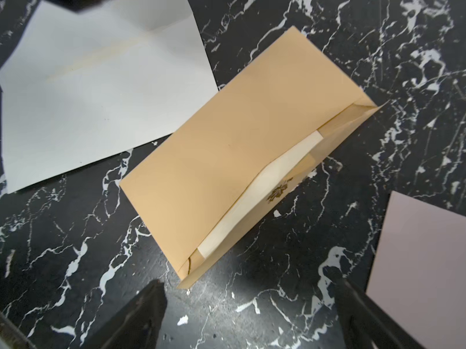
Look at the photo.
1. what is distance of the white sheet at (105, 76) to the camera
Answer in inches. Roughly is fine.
approx. 8 inches
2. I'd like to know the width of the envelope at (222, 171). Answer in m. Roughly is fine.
approx. 0.11 meters
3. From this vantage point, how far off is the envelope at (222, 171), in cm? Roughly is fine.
approx. 18 centimeters
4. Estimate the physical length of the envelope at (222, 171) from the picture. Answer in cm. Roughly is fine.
approx. 22 centimeters
